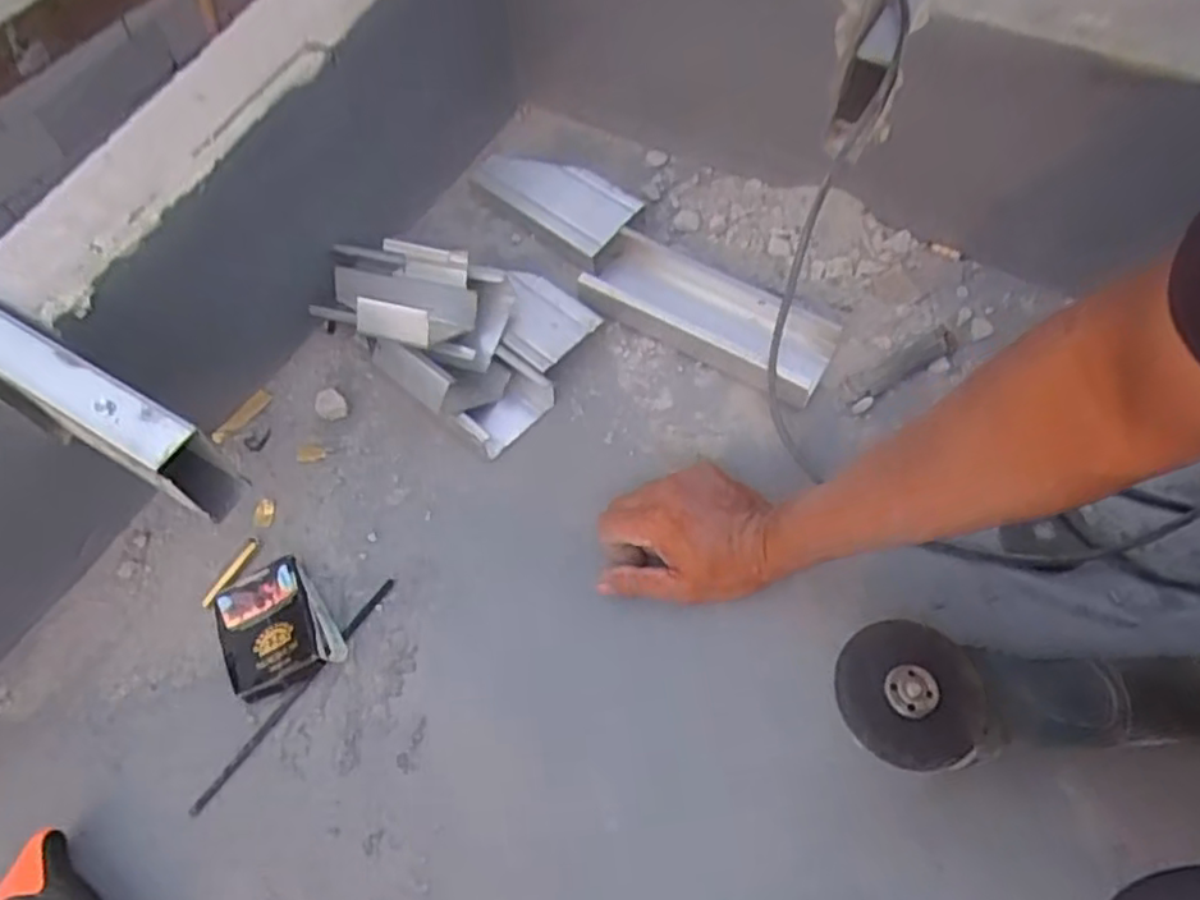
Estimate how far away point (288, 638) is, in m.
0.561
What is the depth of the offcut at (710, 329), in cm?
70.0
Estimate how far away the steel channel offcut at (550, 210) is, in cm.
75.9
